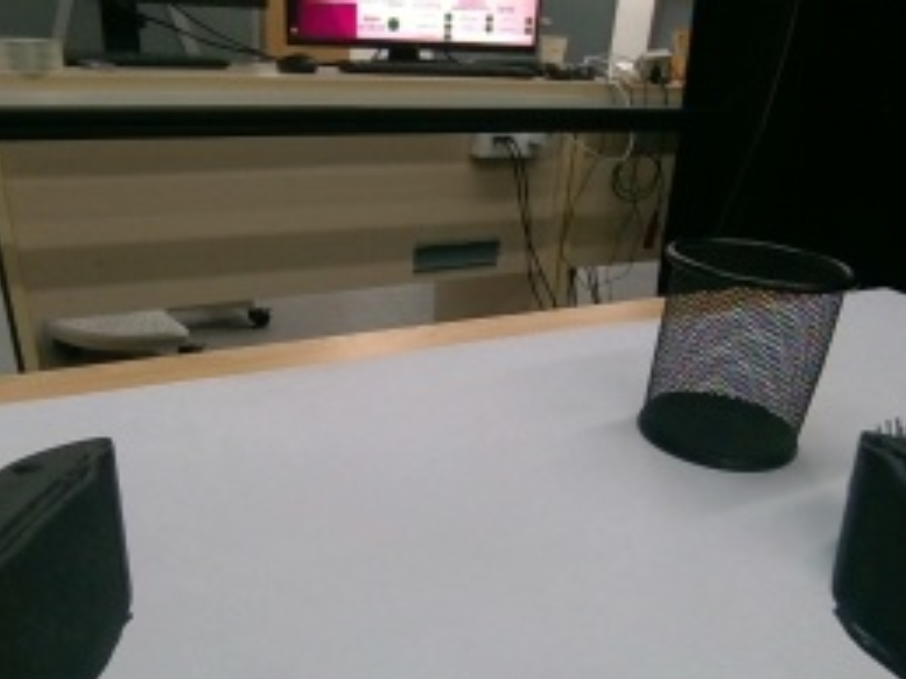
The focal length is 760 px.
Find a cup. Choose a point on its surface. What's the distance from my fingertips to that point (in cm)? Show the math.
Where the fingertips would meet: at (465, 470), depth ≈ 11.4 cm
Cup: at (757, 292), depth ≈ 34.2 cm
Ahead = object depth − fingertip depth = 34.2 − 11.4 = 22.8 cm
Right of the fingertips ≈ 15.1 cm
Down from the fingertips ≈ -6.5 cm
Total distance = √(ahead² + right² + down²) = √(22.8² + 15.1² + (-6.5)²) = 28.1 cm
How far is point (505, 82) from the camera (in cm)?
158.2
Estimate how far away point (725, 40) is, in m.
1.384
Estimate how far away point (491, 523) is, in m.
0.332
